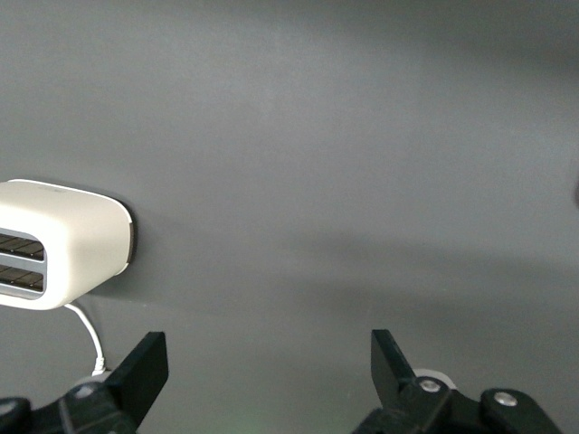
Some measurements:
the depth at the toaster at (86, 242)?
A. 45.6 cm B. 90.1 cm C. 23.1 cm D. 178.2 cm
A

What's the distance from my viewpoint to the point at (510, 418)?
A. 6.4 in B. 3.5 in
B

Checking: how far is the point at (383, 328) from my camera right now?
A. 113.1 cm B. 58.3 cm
B

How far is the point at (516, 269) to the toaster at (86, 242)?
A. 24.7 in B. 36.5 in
A

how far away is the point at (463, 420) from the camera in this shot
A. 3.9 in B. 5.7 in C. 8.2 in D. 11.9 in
A

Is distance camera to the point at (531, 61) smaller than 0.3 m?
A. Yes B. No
B

